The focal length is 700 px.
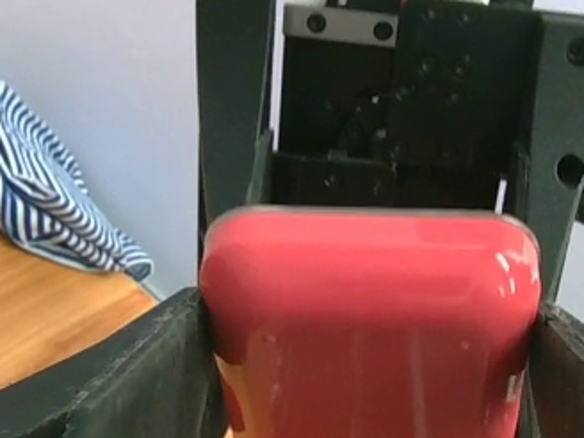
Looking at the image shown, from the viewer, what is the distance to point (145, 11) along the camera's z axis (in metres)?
0.72

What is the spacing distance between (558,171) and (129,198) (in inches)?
24.59

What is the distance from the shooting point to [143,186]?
0.76 m

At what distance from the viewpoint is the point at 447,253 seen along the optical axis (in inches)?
4.62

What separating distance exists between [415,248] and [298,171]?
0.327 ft

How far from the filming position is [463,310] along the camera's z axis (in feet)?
0.38

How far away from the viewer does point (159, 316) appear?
13.1 cm

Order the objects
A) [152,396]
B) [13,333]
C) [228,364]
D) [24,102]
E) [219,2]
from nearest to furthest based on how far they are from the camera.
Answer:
[152,396] < [228,364] < [219,2] < [13,333] < [24,102]

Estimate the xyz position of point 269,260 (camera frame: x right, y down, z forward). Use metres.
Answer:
(-0.004, 0.007, 0.120)

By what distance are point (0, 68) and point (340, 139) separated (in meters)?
0.64

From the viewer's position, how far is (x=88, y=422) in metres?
0.09

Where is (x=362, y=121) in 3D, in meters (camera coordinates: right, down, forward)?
(0.022, -0.030, 0.217)

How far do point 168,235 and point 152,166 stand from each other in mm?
75

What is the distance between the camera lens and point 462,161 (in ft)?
0.68

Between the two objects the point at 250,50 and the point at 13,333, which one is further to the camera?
the point at 13,333

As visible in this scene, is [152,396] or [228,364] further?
[228,364]

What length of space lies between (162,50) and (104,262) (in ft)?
0.75

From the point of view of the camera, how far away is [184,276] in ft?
2.51

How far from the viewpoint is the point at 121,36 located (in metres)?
0.73

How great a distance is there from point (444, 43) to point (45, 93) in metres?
0.64

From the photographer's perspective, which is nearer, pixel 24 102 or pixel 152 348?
pixel 152 348

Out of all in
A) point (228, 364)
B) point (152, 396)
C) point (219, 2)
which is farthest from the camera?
point (219, 2)

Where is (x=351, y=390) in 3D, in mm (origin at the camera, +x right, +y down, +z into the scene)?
(11, 32, 129)
